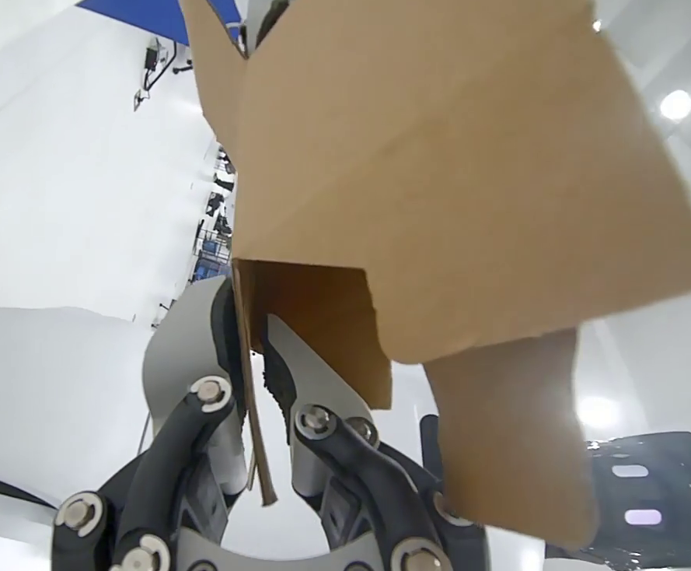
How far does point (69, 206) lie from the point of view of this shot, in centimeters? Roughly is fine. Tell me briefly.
In this image, the depth of point (69, 206) is roughly 184 cm.
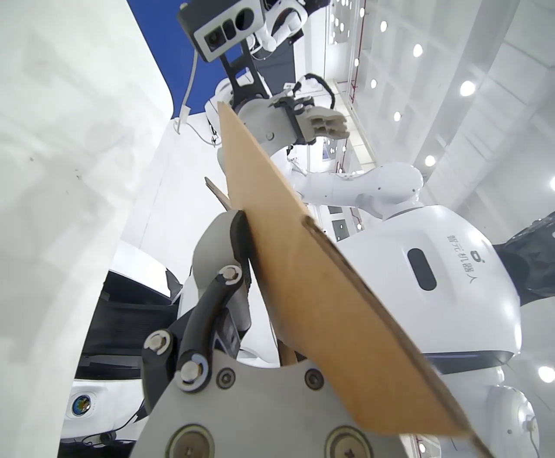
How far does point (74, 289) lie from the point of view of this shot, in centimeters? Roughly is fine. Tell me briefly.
In this image, the depth of point (74, 289) is roughly 23 cm.
